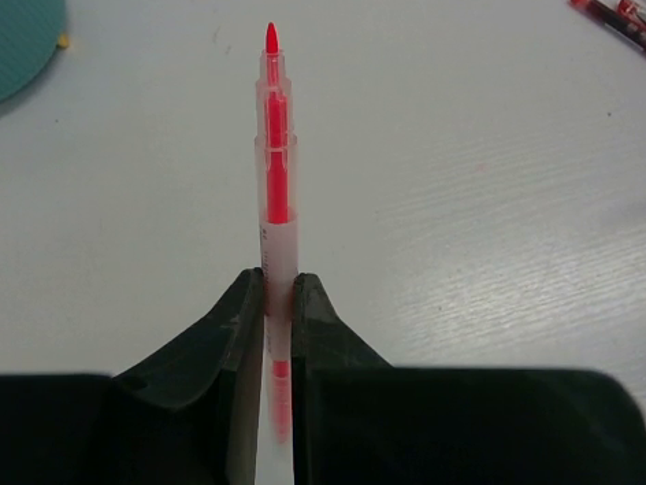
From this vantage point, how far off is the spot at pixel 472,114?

Looks like 347 millimetres.

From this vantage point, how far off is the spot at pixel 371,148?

Looks like 346 millimetres.

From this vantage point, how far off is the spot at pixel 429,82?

Looks like 355 millimetres.

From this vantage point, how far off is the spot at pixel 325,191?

Looks like 341 millimetres.

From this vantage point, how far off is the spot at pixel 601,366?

Looks like 305 millimetres.

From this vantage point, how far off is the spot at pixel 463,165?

Looks like 340 millimetres.

